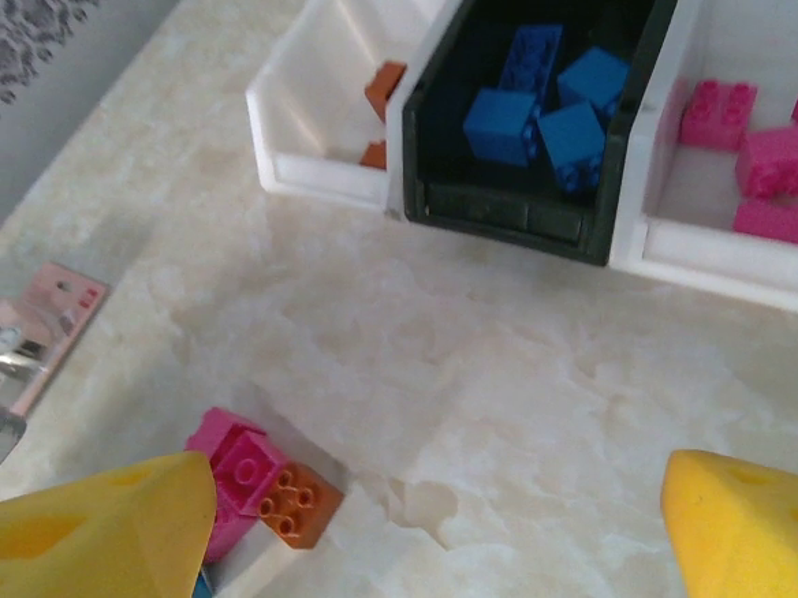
Name the side of the blue brick at x=500, y=119 where the orange-brown lego at x=301, y=503 isn't, right or left. -> Right
Between the claim that the blue brick at x=500, y=119 is further left than the orange-brown brick at x=373, y=161 and the claim that the orange-brown brick at x=373, y=161 is further left than the blue brick at x=500, y=119, which is mistaken, the first claim or the second claim? -> The first claim
